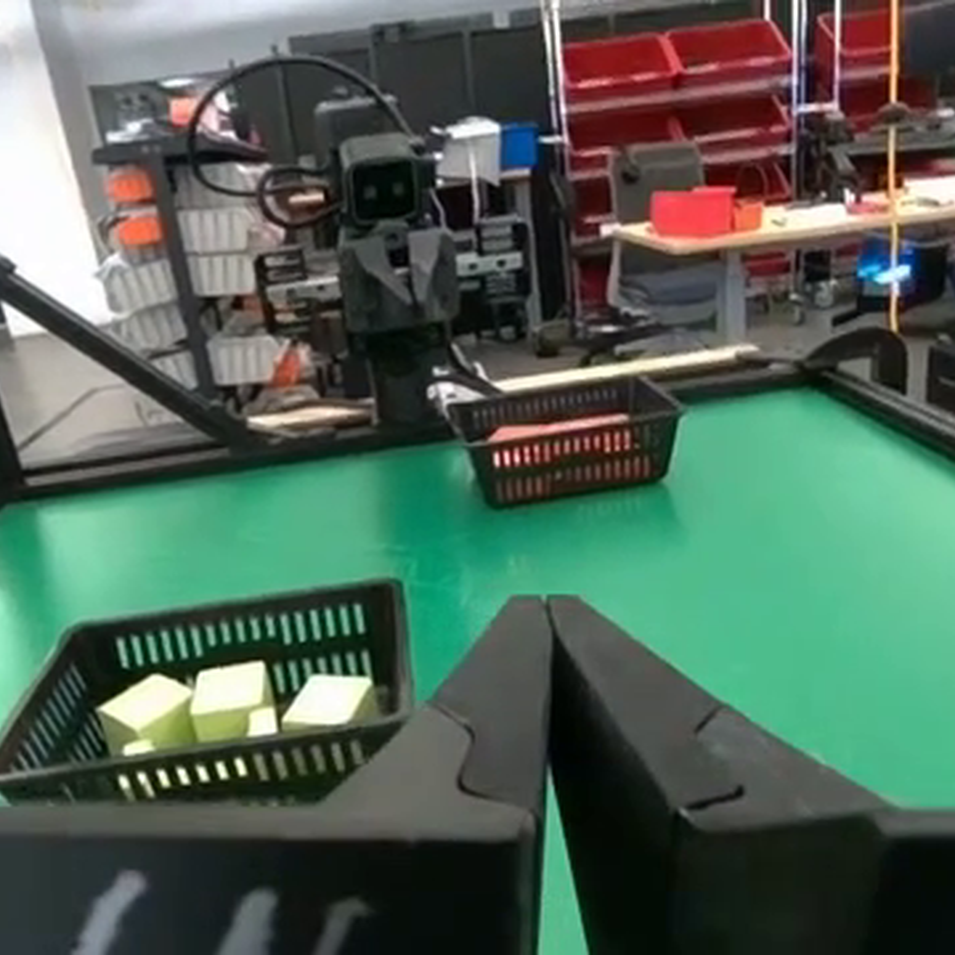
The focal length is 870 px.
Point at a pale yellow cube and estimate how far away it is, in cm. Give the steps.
Pixel: (338, 699)
Opposite edges: (293, 704), (375, 695)
Size in pixels = √((375 − 293)² + (704 − 695)²) = 82 px
Actual size ≈ 3.3 cm
Distance = focal length × actual size ÷ size in pixels = 870 × 3.3 ÷ 82 = 35.0 cm
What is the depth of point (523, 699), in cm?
7.6
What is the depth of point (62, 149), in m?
4.42
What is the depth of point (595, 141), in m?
4.44
